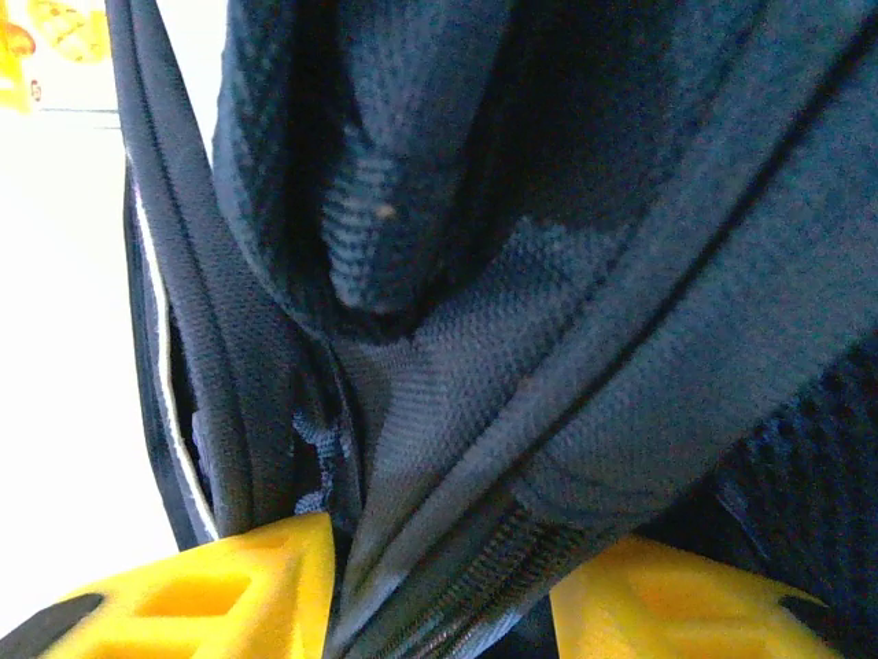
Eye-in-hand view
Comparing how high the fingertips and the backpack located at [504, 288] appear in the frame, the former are lower.
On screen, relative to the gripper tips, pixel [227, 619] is lower.
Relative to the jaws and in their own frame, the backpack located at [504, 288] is 0.7 cm to the right, 5.1 cm up and 1.3 cm back.
